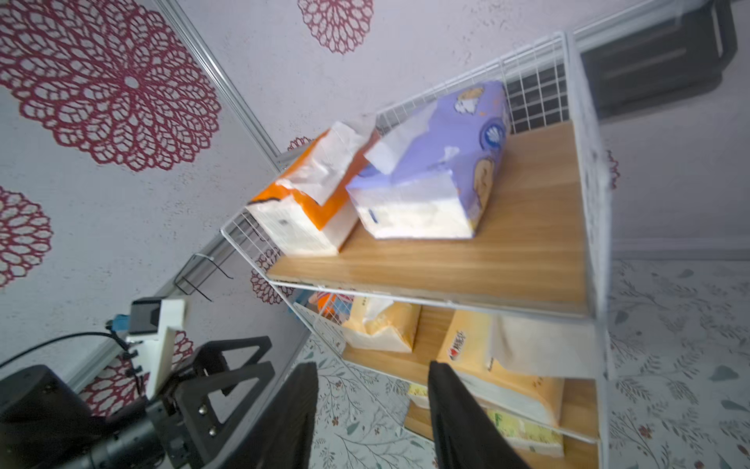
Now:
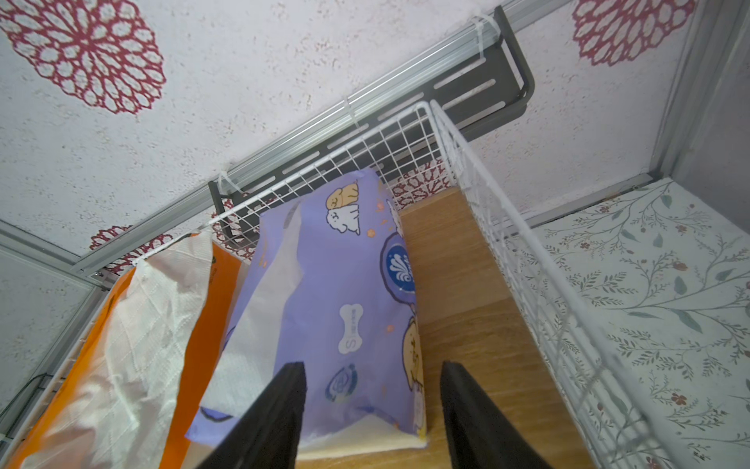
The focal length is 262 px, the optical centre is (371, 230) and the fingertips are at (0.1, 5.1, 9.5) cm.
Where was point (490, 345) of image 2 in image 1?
[544, 204]
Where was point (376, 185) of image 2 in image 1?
[497, 90]
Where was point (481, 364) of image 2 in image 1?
[532, 212]
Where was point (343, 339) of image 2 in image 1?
[443, 155]
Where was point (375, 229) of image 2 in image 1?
[486, 112]
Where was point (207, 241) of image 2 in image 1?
[372, 119]
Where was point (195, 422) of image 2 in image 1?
[352, 180]
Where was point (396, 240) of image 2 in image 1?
[498, 121]
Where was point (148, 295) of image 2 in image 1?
[338, 135]
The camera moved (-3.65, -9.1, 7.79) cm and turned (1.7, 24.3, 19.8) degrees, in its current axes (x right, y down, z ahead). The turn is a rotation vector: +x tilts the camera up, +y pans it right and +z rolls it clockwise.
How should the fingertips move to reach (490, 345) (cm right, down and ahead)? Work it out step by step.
Same point in image 1: (544, 204)
Lens distortion: small
Corrected for the turn = (544, 204) rotated by (-1.7, -24.3, -19.8) degrees = (400, 184)
Parallax in y = 184 - 345 = -161 px
Pixels from centre = 184 - 230 = -46 px
Depth = (focal length × move down - pixels from centre × move ahead) / parallax = (262 × (-9.1) - (-46) × 7.79) / (-161) = (-2384.2 - (-358.34)) / (-161) = -2025.86 / (-161) = 12.6 cm
Right of the camera ≈ 5.7 cm
Down from the camera ≈ 5.1 cm
Offset = (right, down, depth) - fingertips = (5.7, 5.1, 12.6) - (0.1, 5.1, 9.5) = (5.6, 0.0, 3.1) cm
Between the fingers? no
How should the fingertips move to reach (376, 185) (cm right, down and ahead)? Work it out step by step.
Same point in image 1: (497, 90)
Lens distortion: small, but non-square pixels can throw off triangulation
Depth ≈ 17.0 cm
Right of the camera ≈ 0.3 cm
Down from the camera ≈ -2.7 cm
Offset = (right, down, depth) - fingertips = (0.3, -2.7, 17.0) - (0.1, 5.1, 9.5) = (0.2, -7.8, 7.5) cm
Between the fingers? no
